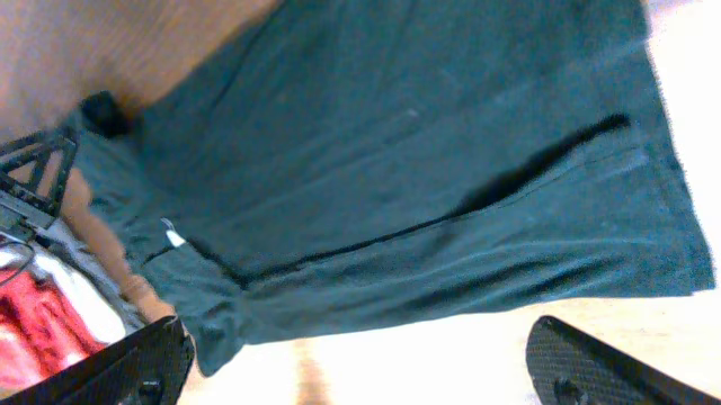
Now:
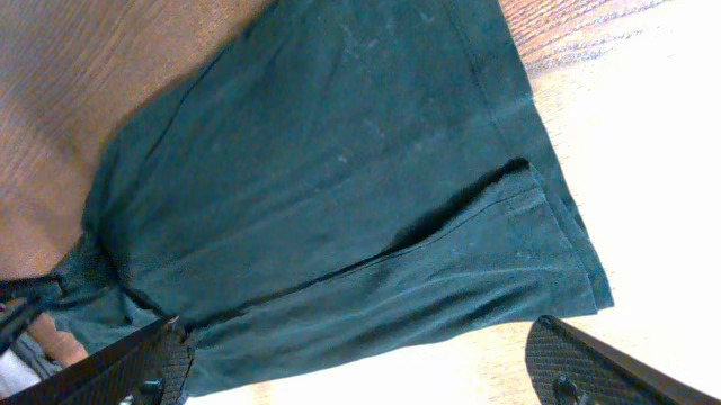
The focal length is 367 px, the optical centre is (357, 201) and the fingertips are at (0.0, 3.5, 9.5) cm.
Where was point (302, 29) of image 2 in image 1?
out of view
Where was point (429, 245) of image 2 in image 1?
[499, 210]
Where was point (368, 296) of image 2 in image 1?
[428, 260]
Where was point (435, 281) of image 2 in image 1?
[502, 248]
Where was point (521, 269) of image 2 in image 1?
[603, 240]
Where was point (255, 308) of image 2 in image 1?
[311, 265]
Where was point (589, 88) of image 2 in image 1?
out of view
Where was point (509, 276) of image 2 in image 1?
[588, 247]
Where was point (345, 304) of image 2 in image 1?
[402, 266]
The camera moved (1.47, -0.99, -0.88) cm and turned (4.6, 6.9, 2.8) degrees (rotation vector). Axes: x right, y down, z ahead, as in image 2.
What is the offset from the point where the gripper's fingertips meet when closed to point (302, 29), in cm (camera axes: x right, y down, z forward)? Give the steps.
Match in image 1: out of view, so can't triangulate
Depth by eye ≈ 21.7 cm
Right of the camera = (x - centre x) · depth / focal length = (302 - 357) · 21.7 / 367 = -3.3 cm
Down from the camera = (y - centre y) · depth / focal length = (29 - 201) · 21.7 / 367 = -10.2 cm
Offset = (right, down, depth) - fingertips = (-3.3, -10.2, 21.7) - (0.0, 3.5, 9.5) = (-3.3, -13.7, 12.2) cm
If I closed now, would that point be between the fingertips? no
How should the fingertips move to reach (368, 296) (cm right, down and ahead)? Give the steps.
Match in image 1: (428, 260)
Lens distortion: small
With the camera's turn undone = (428, 260) rotated by (-4.6, -6.9, -2.8) degrees = (387, 287)
Disparity in x = 387 - 368 = 19 px
Pixels from centre = 387 - 357 = 30 px
Depth = (focal length · move right - pixels from centre · move ahead) / disparity = (367 · 1.47 - 30 · (-0.88)) / 19 = (539.49 - (-26.4)) / 19 = 565.89 / 19 = 29.8 cm
Right of the camera = (x - centre x) · depth / focal length = (368 - 357) · 29.8 / 367 = 0.9 cm
Down from the camera = (y - centre y) · depth / focal length = (296 - 201) · 29.8 / 367 = 7.7 cm
Offset = (right, down, depth) - fingertips = (0.9, 7.7, 29.8) - (0.0, 3.5, 9.5) = (0.9, 4.2, 20.3) cm
If I closed now, would that point be between the fingertips? no
